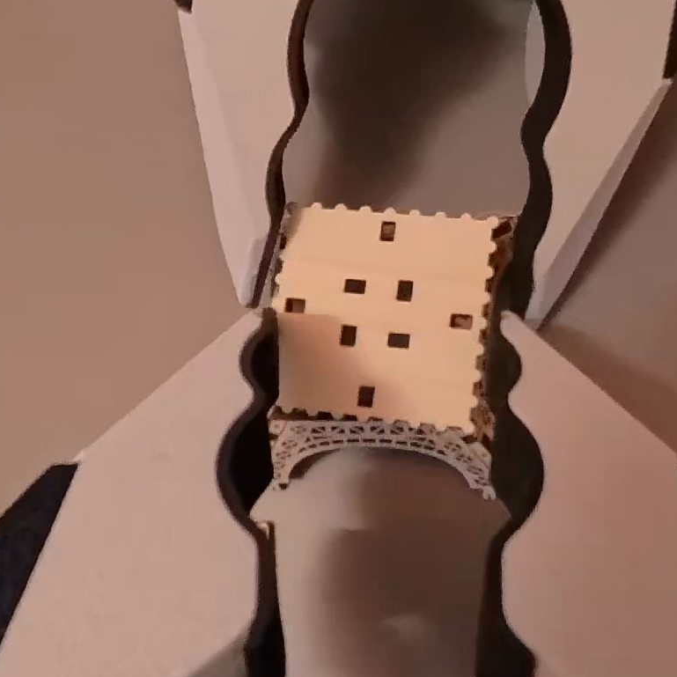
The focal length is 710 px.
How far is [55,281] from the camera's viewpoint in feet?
0.686

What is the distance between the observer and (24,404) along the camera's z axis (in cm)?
20.3

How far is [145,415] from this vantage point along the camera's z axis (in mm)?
105

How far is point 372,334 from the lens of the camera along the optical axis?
0.151 metres

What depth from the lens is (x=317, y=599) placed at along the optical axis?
175mm
